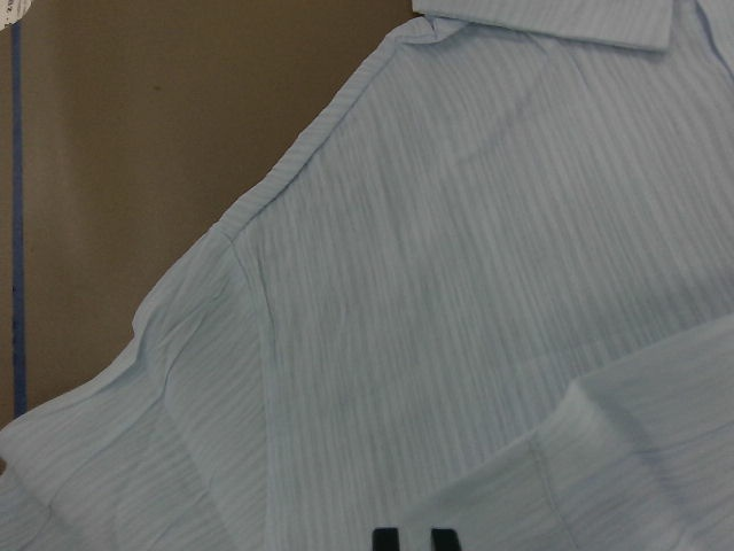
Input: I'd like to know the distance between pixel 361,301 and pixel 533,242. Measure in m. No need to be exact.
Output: About 0.08 meters.
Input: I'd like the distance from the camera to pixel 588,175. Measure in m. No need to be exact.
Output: Somewhere near 0.23 meters.
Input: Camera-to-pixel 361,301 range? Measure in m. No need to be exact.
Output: Approximately 0.25 meters.
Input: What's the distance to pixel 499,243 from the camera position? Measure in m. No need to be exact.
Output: I'd estimate 0.24 meters.
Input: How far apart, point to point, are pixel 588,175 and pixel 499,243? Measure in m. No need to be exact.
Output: approx 0.05 meters
